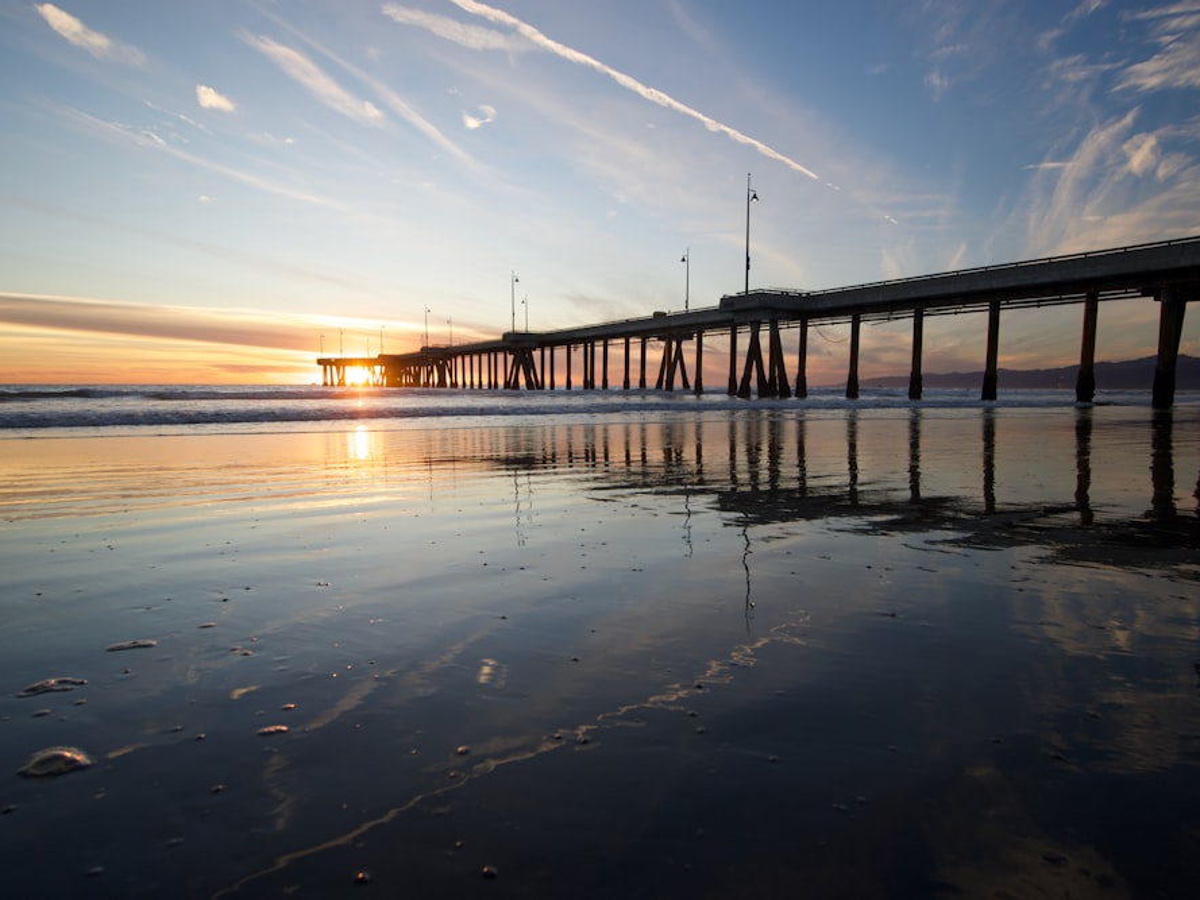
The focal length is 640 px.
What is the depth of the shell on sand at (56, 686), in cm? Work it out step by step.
Edge pixels: (19, 691), (87, 682)
Real size ≈ 32.2 cm
Size in the image = √((87 − 19)² + (691 − 682)²) = 69 px
Depth = focal length × real size / size in the image = 640 × 32.2 / 69 = 298.7 cm
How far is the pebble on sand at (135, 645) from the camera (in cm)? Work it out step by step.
Edge pixels: (107, 648), (157, 642)
Real size ≈ 28.0 cm
Size in the image = √((157 − 107)² + (648 − 642)²) = 50 px
Depth = focal length × real size / size in the image = 640 × 28.0 / 50 = 358.4 cm
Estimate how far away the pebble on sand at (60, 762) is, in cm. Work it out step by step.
Edge pixels: (18, 771), (92, 759)
Real size ≈ 27.6 cm
Size in the image = √((92 − 18)² + (771 − 759)²) = 75 px
Depth = focal length × real size / size in the image = 640 × 27.6 / 75 = 235.5 cm
